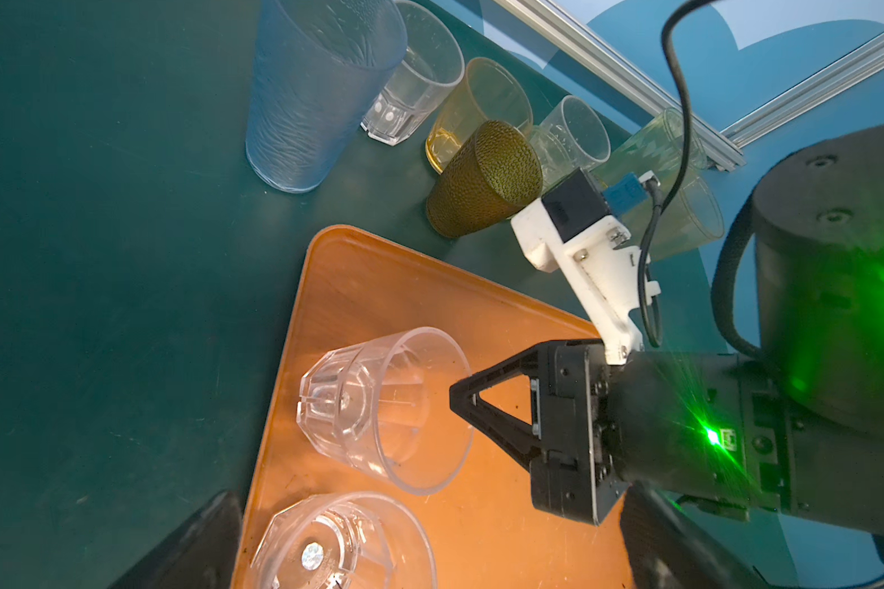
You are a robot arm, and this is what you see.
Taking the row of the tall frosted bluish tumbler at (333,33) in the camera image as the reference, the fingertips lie below it.
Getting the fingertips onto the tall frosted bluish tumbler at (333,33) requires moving 6.3 cm left, 11.5 cm up and 24.7 cm forward.
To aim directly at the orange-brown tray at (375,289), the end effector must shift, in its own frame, down.
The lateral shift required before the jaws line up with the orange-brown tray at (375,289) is 4.3 cm left.
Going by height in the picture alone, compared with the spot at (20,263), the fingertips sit lower.
